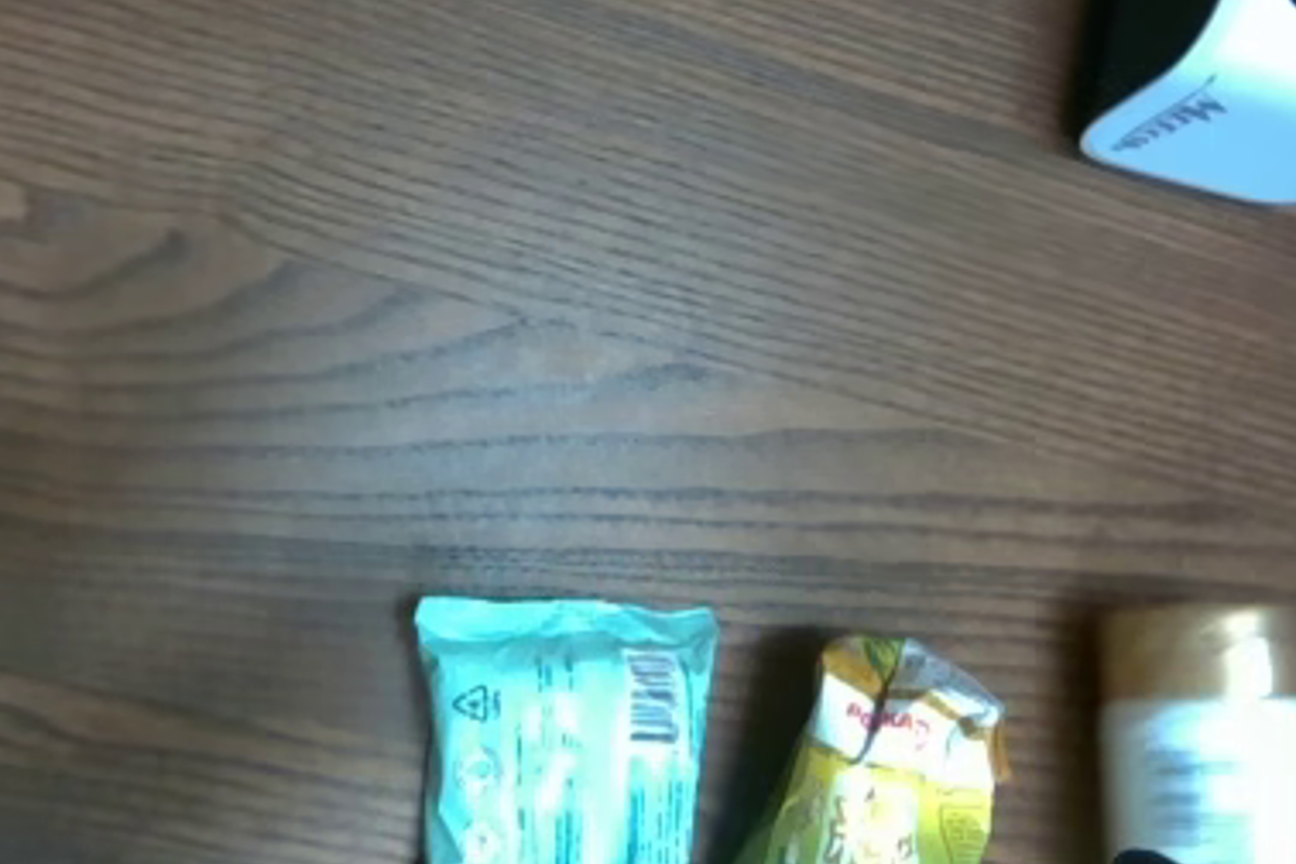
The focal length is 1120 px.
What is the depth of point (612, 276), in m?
0.312
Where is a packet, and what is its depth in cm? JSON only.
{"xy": [567, 680], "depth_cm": 28.9}
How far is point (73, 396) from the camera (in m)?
0.286
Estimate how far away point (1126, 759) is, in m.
0.324
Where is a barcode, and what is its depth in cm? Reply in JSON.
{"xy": [649, 666], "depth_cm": 29.6}
